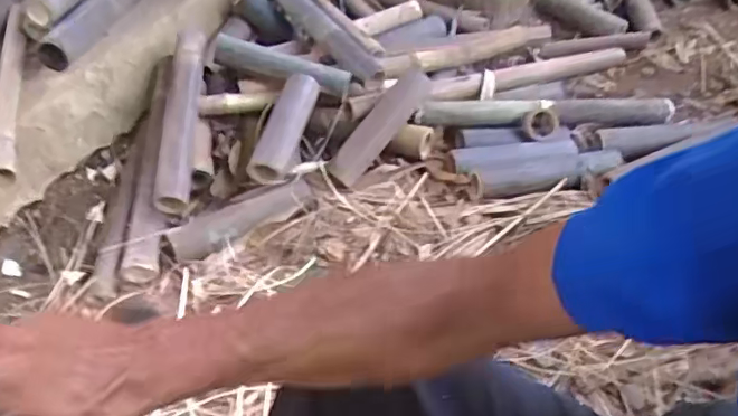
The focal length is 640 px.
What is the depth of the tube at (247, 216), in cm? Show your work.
Edges: (172, 251), (307, 183)
Physical size ≈ 33.1 cm
Size in the image = √((307 - 172)² + (251 - 183)²) = 151 px
Distance from the camera = focal length × physical size / size in the image = 640 × 33.1 / 151 = 140.3 cm
